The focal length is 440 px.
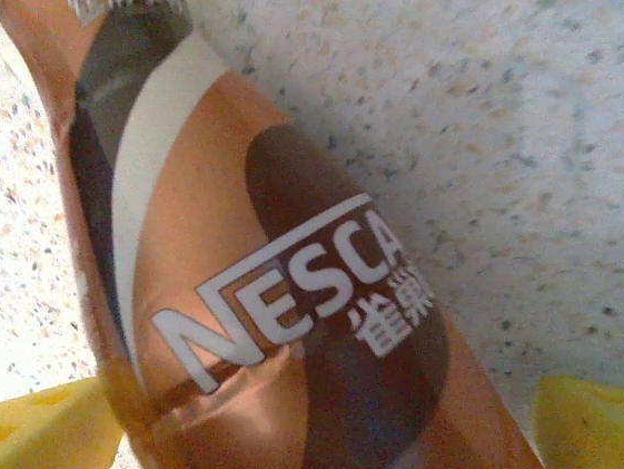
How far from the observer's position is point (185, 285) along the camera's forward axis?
0.063 m

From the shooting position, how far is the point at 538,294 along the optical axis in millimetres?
95

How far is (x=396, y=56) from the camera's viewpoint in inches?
3.61

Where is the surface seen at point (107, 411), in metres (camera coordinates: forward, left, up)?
(0.087, 0.041, -0.036)

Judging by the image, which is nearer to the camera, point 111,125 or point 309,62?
point 111,125

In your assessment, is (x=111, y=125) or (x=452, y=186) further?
(x=452, y=186)

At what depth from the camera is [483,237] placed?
0.313 feet

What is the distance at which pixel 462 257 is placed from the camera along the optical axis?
98mm

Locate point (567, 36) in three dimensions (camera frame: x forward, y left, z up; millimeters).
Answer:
(82, -49, 38)

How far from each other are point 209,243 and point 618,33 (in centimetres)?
8.4

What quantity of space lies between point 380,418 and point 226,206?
0.122ft

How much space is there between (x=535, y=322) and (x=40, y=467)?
98 millimetres

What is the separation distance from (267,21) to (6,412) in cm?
9.2

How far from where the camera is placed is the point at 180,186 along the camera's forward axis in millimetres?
65

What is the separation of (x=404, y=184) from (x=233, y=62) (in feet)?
0.161

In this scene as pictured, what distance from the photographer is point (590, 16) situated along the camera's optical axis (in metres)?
0.081

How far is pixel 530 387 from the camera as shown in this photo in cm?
10.0

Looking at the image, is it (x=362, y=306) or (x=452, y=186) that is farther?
(x=452, y=186)

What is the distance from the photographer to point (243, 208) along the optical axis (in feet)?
0.211

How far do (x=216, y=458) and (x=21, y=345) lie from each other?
0.392 ft

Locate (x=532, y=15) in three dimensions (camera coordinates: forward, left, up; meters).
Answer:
(0.083, -0.043, 0.042)
